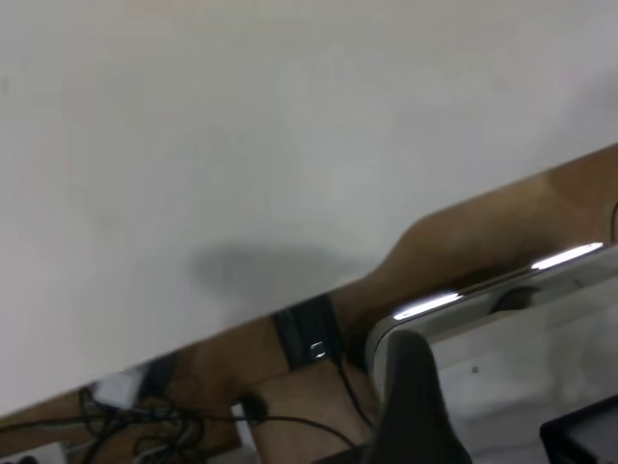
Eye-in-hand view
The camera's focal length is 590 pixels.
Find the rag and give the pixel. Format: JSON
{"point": null}
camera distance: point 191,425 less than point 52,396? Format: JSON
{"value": false}
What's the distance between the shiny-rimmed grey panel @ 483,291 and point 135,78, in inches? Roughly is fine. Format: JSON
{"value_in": 31}
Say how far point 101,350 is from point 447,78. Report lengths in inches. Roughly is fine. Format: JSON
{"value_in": 12}
